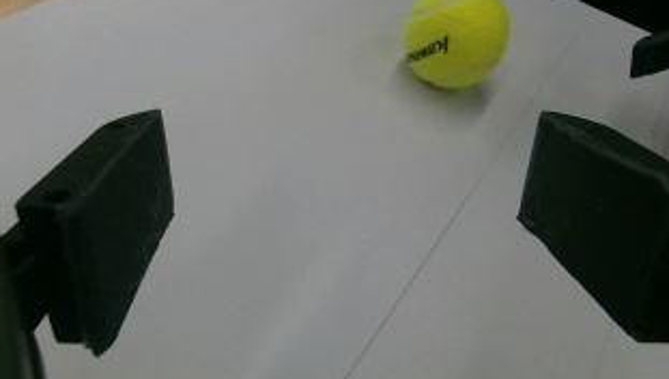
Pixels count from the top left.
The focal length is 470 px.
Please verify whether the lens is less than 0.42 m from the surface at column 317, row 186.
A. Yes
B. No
A. Yes
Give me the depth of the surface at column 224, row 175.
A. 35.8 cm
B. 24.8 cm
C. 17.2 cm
B. 24.8 cm
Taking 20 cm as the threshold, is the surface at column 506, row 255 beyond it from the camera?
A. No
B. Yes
B. Yes
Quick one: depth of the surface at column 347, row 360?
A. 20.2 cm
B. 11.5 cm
A. 20.2 cm
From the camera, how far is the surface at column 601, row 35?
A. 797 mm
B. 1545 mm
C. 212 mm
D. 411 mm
D. 411 mm
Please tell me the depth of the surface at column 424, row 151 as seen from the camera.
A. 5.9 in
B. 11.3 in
B. 11.3 in
